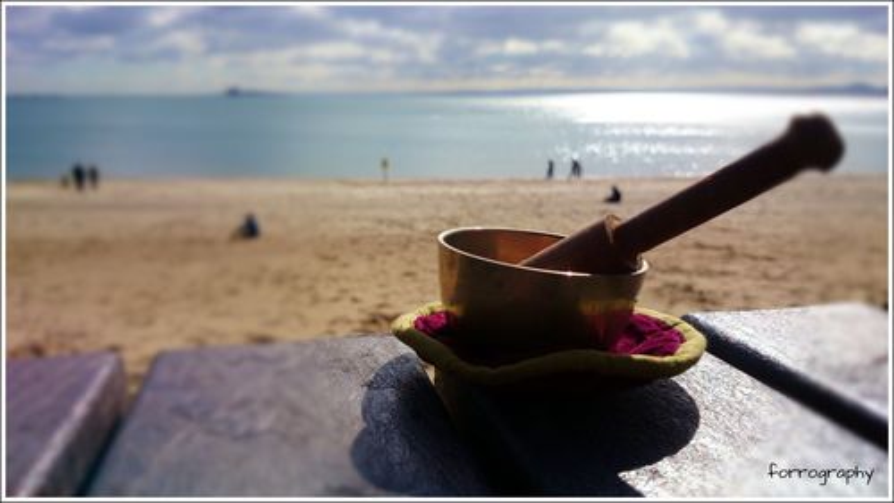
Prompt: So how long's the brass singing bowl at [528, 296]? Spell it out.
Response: ninety-three millimetres

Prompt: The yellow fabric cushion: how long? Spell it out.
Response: one hundred forty-four millimetres

